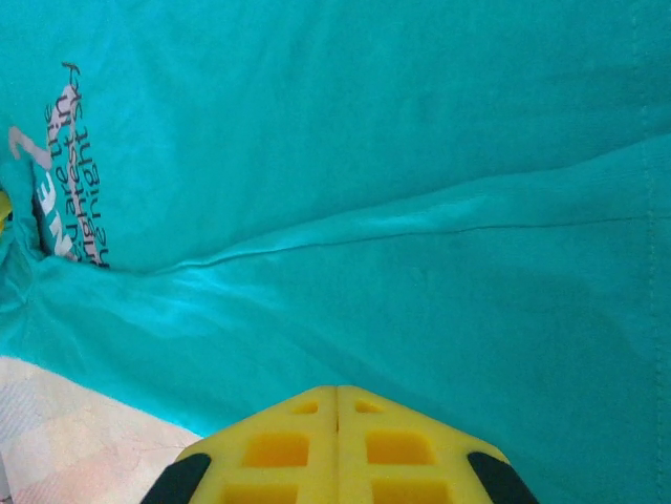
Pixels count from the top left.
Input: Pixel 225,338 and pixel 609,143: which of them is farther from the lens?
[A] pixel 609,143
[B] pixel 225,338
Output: B
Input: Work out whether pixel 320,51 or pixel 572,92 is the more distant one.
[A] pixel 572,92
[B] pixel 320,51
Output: B
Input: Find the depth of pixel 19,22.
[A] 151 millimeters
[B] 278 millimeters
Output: B
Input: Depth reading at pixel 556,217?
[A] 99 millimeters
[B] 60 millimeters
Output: A
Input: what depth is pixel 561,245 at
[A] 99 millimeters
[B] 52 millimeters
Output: A
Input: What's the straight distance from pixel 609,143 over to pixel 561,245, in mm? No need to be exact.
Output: 25 millimeters.
